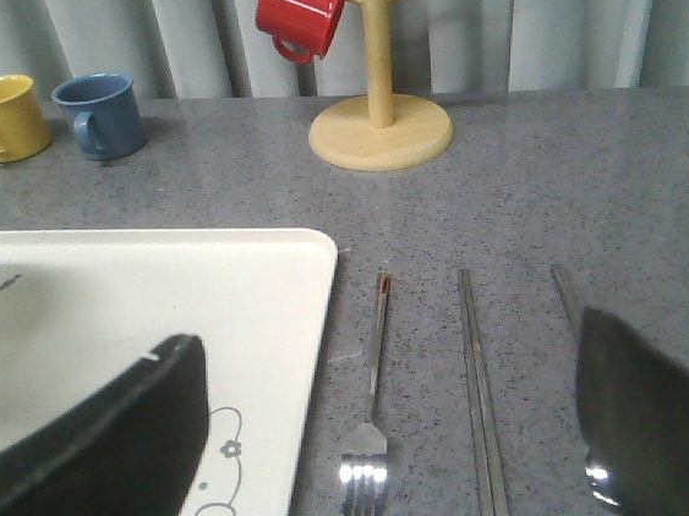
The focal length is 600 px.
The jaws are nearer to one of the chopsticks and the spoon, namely the chopsticks.
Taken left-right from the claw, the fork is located 1.2 cm to the left.
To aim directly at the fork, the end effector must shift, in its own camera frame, down.
